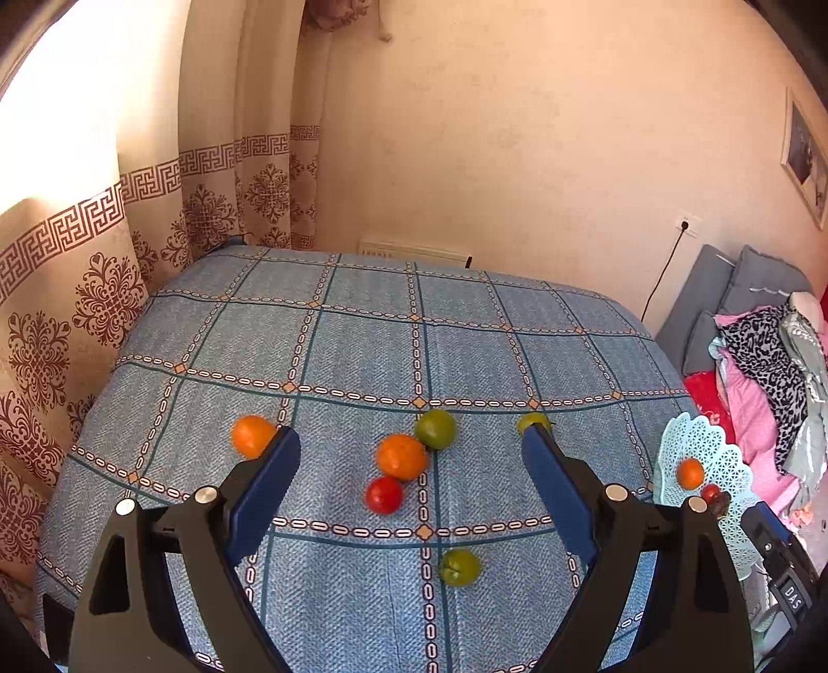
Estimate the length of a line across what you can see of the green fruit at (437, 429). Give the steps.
Actual size ≈ 3.7 cm
Edges: (421, 415), (453, 443)
Size in the image = √((453 − 421)² + (443 − 415)²) = 43 px
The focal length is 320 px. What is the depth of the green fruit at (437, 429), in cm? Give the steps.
Depth = focal length × actual size / size in the image = 320 × 3.7 / 43 = 27.5 cm
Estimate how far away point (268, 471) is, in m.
0.08
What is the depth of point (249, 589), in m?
0.15
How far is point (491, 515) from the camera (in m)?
0.23
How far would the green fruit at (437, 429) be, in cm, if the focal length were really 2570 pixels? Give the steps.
Depth = focal length × actual size / size in the image = 2570 × 3.7 / 43 = 221.1 cm
